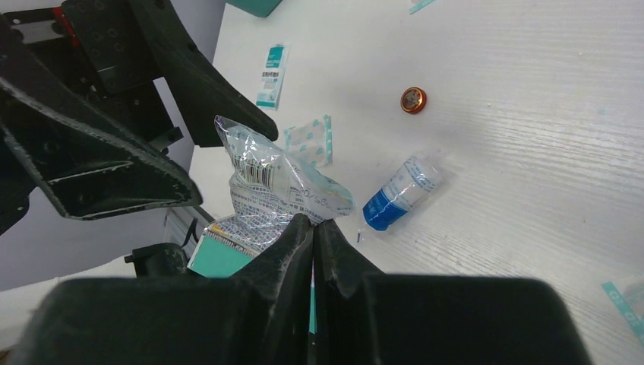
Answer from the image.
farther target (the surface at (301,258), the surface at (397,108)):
the surface at (397,108)
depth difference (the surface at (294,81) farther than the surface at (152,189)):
31.5 centimeters
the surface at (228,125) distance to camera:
15.2 centimeters
